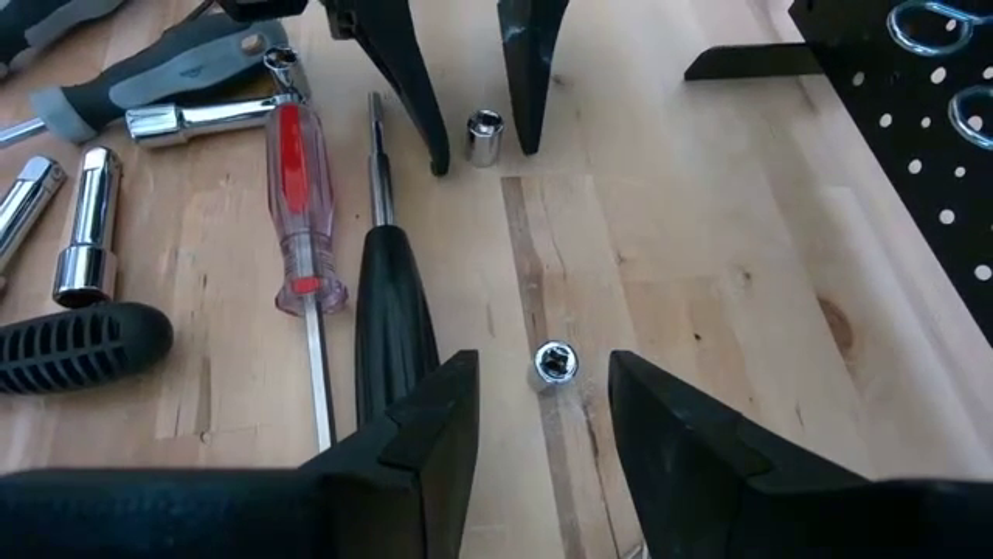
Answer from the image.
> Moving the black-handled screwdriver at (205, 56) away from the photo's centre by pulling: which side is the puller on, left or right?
Left.
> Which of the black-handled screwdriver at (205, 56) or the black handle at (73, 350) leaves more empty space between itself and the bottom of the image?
The black-handled screwdriver.
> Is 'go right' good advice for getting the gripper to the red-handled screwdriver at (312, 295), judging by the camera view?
No.
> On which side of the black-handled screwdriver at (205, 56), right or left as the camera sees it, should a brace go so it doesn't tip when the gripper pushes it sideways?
Left.
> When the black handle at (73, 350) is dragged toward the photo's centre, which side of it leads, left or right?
Right.
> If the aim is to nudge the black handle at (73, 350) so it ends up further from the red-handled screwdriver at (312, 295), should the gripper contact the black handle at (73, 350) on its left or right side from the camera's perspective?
Right.
